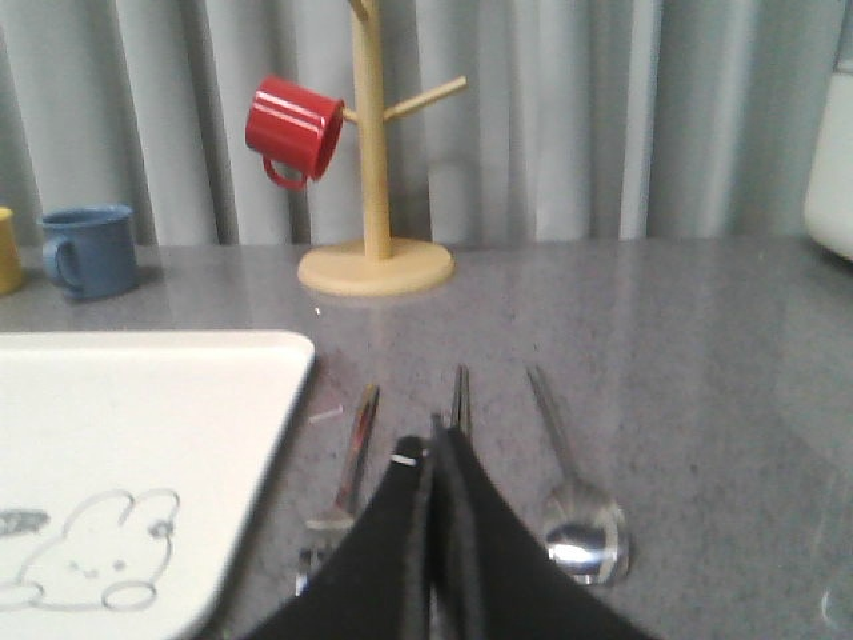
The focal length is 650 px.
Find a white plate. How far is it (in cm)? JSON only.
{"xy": [140, 436], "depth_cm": 36.2}
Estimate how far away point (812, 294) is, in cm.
54.2
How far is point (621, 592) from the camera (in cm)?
25.4
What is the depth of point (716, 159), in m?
0.676
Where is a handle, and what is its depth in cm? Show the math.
Pixel: (57, 250)
Endpoints: (53, 236), (65, 287)
Span in pixels = √((65 − 53)² + (287 − 236)²) = 52 px
Real span ≈ 4.2 cm
Distance from the camera = focal length × real span / span in pixels = 650 × 4.2 / 52 = 52.5 cm
